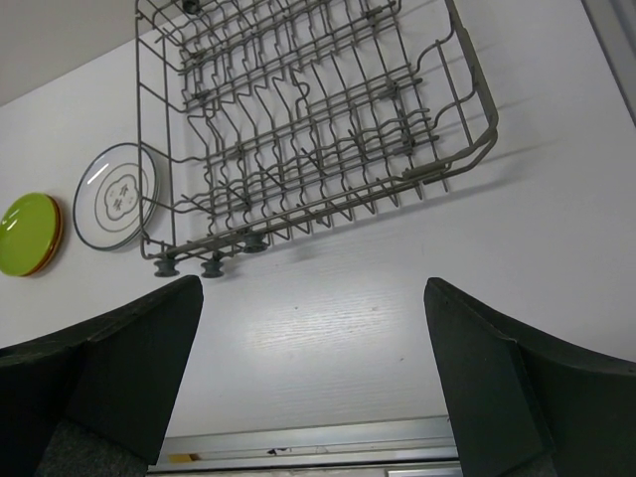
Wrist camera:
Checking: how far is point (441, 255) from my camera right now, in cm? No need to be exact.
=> around 43 centimetres
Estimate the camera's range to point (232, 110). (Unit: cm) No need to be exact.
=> around 60 centimetres
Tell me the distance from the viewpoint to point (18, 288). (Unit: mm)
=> around 693 millimetres
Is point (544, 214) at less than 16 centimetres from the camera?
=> nope
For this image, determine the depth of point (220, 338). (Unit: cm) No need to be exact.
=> around 52 centimetres
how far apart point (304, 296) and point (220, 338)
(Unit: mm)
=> around 133 millimetres
